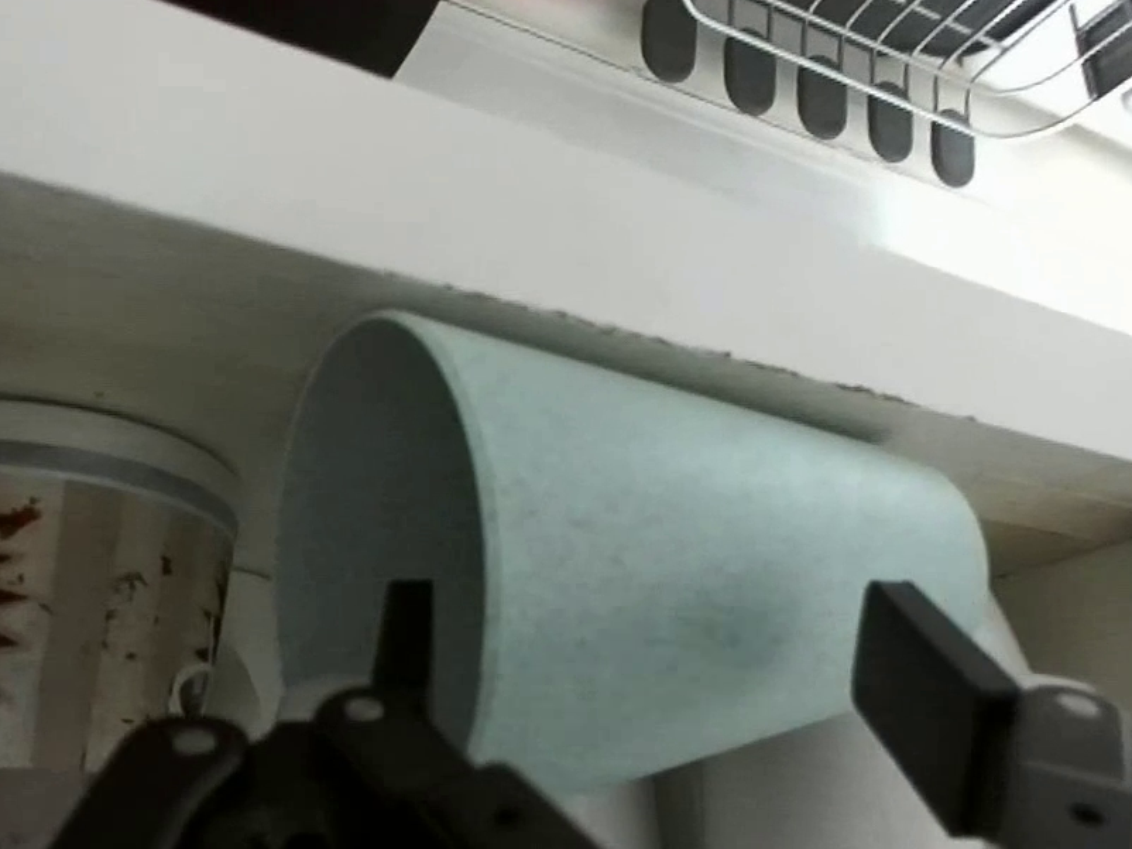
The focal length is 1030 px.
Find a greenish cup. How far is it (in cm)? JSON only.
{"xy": [678, 555], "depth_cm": 16.0}
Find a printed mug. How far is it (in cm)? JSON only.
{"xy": [16, 589], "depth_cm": 19.5}
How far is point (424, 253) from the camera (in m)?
0.167
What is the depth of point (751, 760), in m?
0.272
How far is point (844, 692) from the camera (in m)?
0.193
